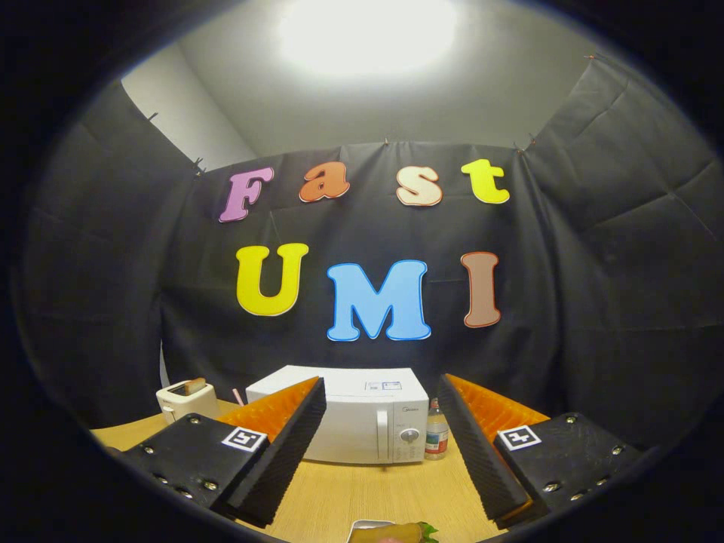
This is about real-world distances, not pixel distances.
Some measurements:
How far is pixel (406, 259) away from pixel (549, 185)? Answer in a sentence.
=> It comes to 75.7cm.
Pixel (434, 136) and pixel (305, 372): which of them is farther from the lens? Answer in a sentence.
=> My answer is pixel (434, 136).
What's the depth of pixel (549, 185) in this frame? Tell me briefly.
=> Roughly 78.0cm.
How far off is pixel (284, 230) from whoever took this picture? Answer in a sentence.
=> That's 96.5cm.
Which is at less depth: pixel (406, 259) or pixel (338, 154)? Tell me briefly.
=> Pixel (406, 259), by the look of it.
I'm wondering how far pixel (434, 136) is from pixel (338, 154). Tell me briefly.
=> Approximately 142.9cm.
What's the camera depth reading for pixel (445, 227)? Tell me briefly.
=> 88.2cm from the camera.
